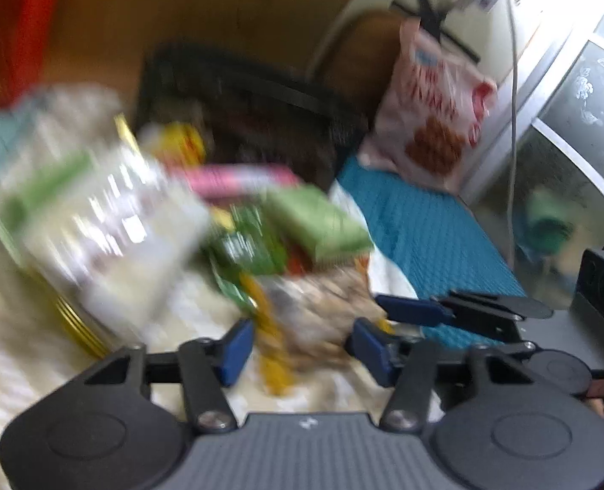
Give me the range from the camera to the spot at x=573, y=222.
422mm
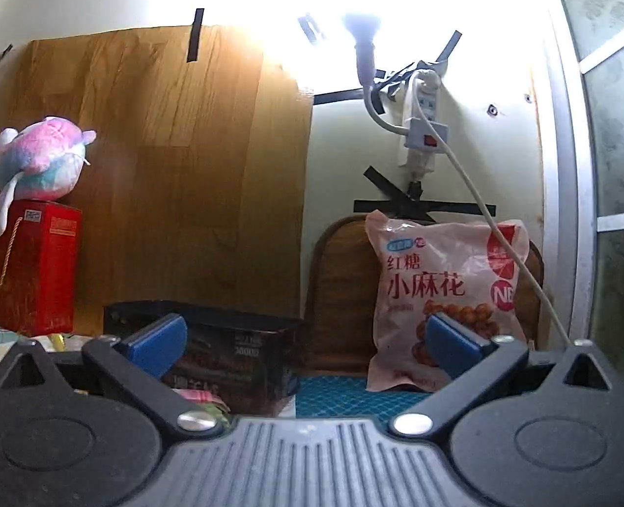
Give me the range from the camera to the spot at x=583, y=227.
455mm
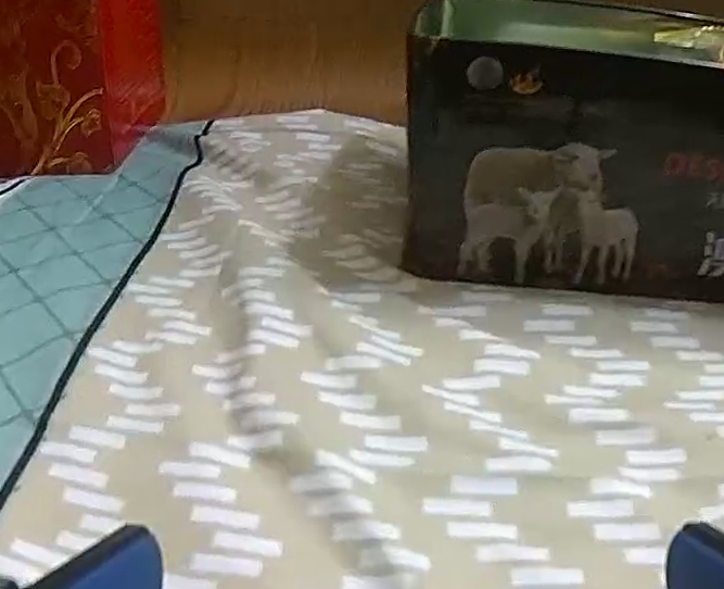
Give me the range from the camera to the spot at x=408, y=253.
267mm
